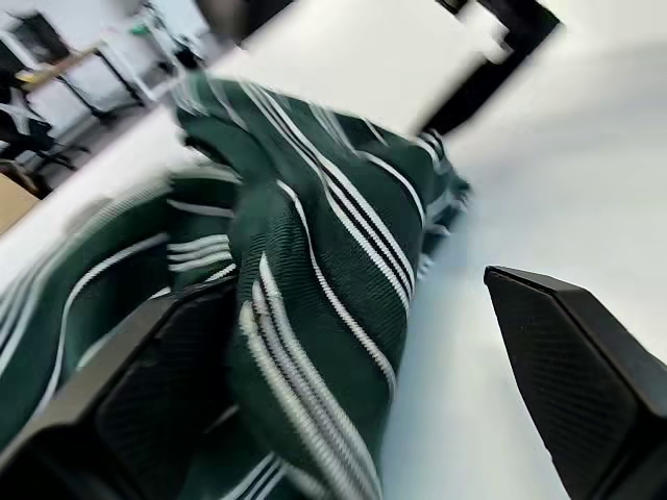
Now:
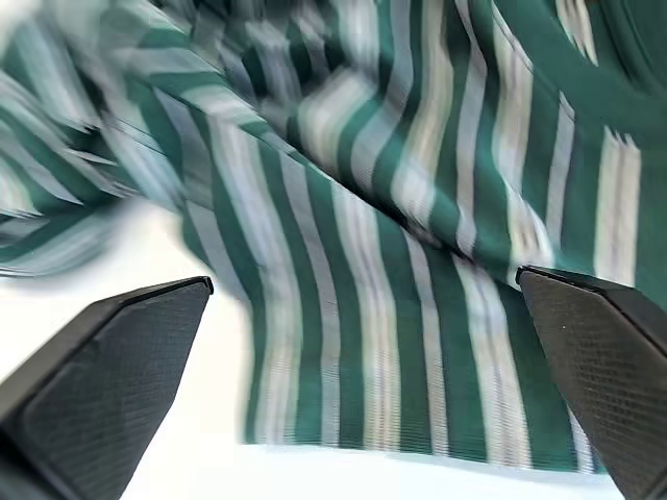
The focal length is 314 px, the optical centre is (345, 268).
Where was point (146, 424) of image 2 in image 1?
on the gripper
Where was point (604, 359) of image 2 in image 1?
on the gripper
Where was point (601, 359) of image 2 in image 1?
on the gripper
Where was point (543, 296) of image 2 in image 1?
on the gripper
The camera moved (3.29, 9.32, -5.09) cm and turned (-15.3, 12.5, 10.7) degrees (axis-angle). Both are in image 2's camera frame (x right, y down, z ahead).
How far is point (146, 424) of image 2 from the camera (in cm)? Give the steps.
In image 1: it moves with the camera, so can't triangulate
Depth ≈ 6.8 cm
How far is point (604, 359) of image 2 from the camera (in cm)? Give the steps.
In image 1: it moves with the camera, so can't triangulate
Depth ≈ 6.4 cm
